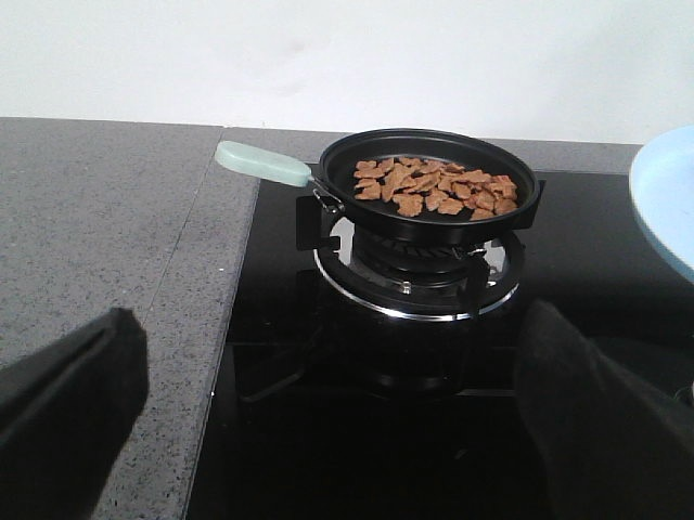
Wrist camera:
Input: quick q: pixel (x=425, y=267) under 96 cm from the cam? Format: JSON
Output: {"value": true}
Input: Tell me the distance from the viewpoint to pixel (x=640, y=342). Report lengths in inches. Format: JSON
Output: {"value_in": 15.3}
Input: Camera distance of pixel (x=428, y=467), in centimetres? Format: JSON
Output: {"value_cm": 29.7}
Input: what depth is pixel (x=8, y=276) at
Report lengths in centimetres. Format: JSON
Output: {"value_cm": 41.3}
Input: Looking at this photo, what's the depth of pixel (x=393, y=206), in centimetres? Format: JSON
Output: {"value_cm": 40.8}
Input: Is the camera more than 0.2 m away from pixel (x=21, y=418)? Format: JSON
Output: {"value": false}
